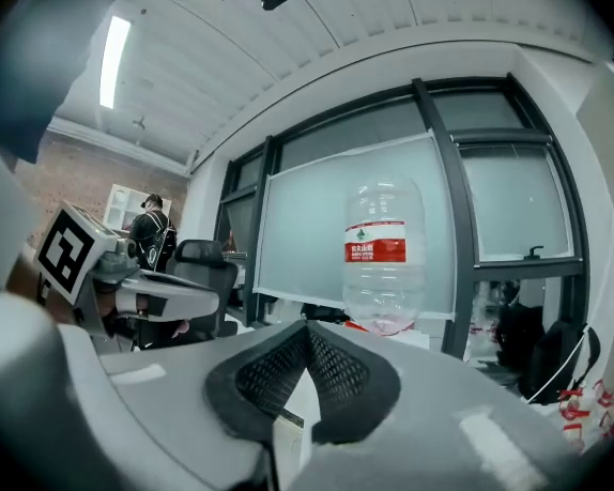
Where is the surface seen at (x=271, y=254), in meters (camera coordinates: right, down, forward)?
(-0.331, 0.079, 1.470)

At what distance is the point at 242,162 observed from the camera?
6.910 feet

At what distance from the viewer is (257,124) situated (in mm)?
1514

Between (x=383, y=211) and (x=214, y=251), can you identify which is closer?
(x=383, y=211)

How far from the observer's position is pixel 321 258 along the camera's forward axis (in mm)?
1178

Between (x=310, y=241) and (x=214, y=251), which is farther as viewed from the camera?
(x=310, y=241)

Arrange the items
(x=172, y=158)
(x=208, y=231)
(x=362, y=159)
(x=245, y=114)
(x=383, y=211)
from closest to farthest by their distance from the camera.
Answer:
1. (x=383, y=211)
2. (x=362, y=159)
3. (x=245, y=114)
4. (x=208, y=231)
5. (x=172, y=158)

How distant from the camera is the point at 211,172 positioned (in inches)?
76.55

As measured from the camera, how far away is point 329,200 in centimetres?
119.7

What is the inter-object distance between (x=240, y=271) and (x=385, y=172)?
1605mm

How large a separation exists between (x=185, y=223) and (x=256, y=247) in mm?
1552

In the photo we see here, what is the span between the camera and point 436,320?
73.3cm

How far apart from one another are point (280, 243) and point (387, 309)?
117.0 cm

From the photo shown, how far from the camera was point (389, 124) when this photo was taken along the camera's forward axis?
105.2cm

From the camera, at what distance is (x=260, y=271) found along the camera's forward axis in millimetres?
1524

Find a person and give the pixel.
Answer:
(154, 232)

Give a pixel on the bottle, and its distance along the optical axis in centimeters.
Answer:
[384,255], 34.3 centimeters

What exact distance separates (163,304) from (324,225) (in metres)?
1.14

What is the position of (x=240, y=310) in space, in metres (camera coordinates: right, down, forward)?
(-0.736, 0.720, 1.641)
